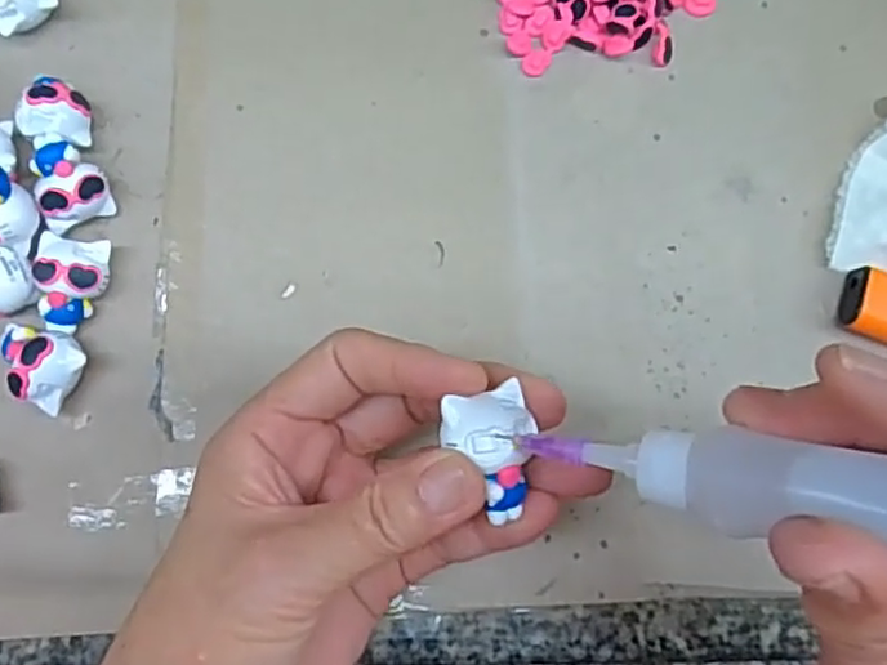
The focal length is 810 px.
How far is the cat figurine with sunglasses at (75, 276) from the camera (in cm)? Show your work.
Opposite edges: (70, 239), (70, 334)
Real span ≈ 3.4 cm
Span in the image = 334 - 239 = 95 px
Depth = focal length × real span / span in the image = 810 × 3.4 / 95 = 29.0 cm
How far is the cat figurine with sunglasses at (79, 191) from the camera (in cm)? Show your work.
Opposite edges: (37, 137), (68, 230)
Real span ≈ 3.6 cm
Span in the image = √((68 - 37)² + (230 - 137)²) = 98 px
Depth = focal length × real span / span in the image = 810 × 3.6 / 98 = 29.8 cm
